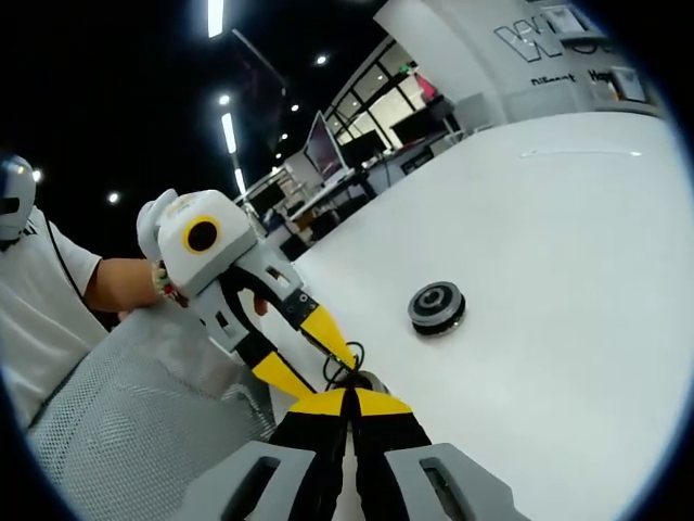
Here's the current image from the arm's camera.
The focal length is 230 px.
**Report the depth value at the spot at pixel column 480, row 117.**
158 centimetres.

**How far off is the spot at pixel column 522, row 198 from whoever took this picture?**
22 centimetres.

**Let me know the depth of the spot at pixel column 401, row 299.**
22 centimetres.

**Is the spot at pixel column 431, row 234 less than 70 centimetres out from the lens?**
Yes.

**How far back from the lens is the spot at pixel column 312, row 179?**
464 centimetres.

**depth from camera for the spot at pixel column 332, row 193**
74 centimetres.

